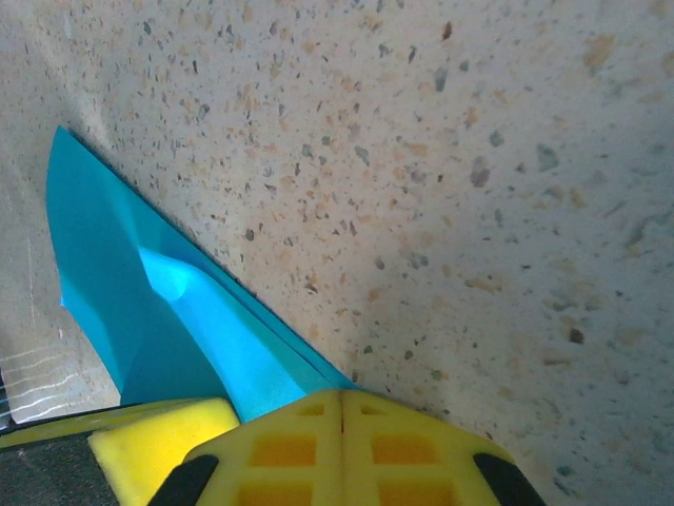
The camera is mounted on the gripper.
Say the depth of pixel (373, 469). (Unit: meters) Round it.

0.06

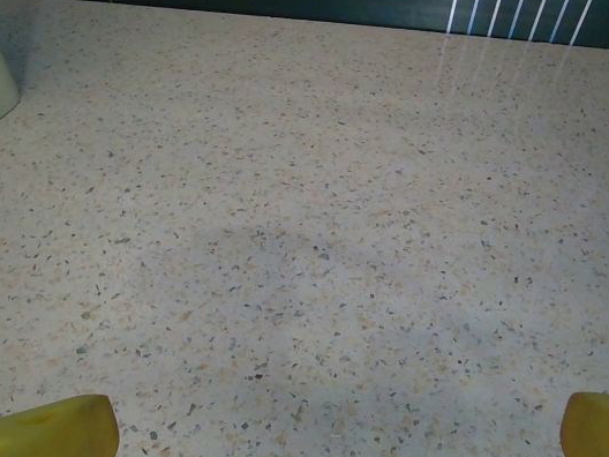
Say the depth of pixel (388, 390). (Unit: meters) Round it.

0.18

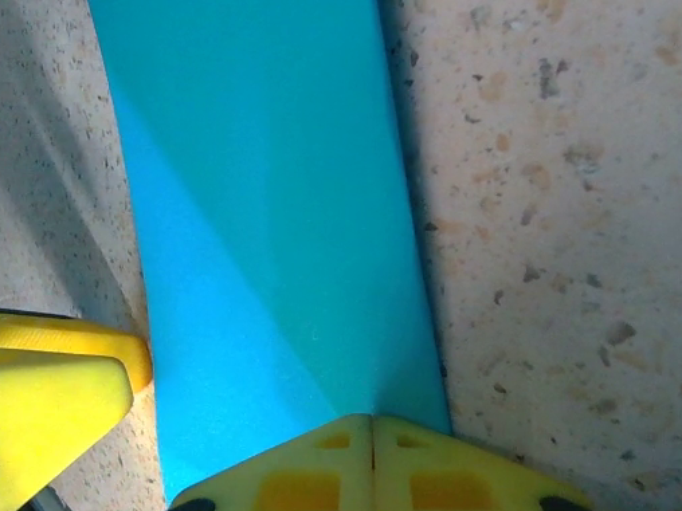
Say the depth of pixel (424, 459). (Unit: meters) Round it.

0.07

